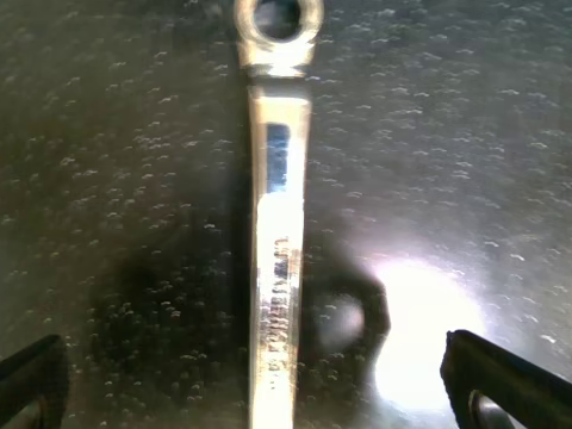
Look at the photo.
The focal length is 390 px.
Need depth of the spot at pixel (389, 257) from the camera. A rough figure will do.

0.12m

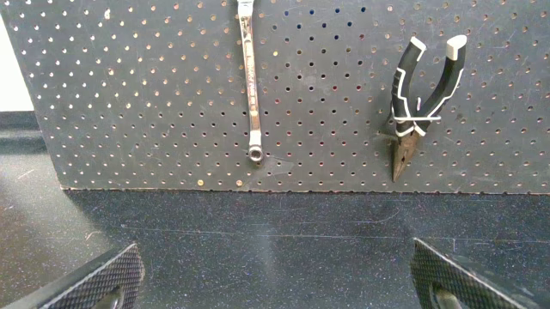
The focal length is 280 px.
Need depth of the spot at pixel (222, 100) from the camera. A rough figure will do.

0.33m

